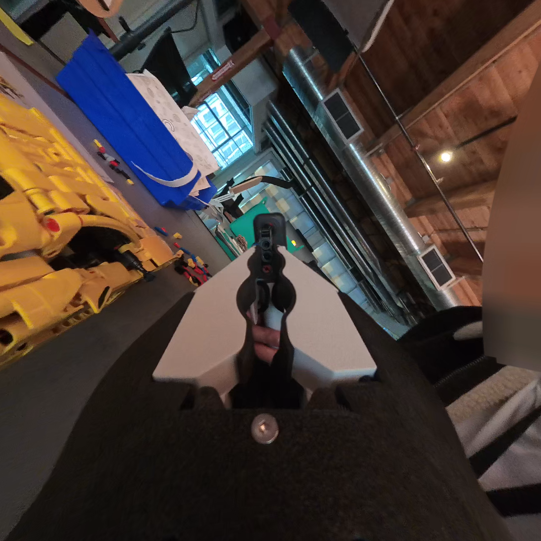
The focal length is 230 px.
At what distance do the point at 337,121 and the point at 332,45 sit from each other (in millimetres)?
3031

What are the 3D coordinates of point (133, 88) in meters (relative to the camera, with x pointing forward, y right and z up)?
(0.393, -0.237, 0.314)

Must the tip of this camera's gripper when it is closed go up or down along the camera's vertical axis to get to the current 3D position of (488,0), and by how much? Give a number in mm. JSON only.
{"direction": "up", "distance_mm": 2188}

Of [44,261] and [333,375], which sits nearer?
[333,375]

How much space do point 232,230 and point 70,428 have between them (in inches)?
53.89

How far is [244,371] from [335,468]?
1.40 inches

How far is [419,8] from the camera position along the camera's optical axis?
2.27m

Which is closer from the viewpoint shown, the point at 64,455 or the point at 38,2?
the point at 64,455

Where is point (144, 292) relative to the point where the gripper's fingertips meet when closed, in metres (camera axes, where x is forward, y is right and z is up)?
(0.063, -0.120, -0.035)

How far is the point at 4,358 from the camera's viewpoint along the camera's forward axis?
3.22 inches

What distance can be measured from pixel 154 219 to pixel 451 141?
3.82 metres

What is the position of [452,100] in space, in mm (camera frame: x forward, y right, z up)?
(2546, 2040, 1908)

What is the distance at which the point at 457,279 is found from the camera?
3670 mm

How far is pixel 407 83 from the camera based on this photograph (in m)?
2.84

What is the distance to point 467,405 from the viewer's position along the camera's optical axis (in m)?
0.23

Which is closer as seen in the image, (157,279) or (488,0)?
(157,279)

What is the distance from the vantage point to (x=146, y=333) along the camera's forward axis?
77mm

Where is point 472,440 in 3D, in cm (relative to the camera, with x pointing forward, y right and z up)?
(21.7, 19.3, -16.2)

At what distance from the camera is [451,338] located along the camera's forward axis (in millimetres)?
298

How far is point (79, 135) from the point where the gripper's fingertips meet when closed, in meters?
0.37

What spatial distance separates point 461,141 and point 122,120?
12.229 feet

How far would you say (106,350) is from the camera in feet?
0.47

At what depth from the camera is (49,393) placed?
4.07 inches

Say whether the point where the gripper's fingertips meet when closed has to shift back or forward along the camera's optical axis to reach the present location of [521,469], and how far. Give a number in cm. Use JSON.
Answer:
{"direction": "forward", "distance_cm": 3.1}

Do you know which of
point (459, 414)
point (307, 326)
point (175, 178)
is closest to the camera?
point (307, 326)

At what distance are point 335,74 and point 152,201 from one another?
4087 millimetres

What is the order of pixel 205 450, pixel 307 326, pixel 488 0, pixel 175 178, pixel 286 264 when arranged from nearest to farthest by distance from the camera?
1. pixel 205 450
2. pixel 307 326
3. pixel 286 264
4. pixel 175 178
5. pixel 488 0
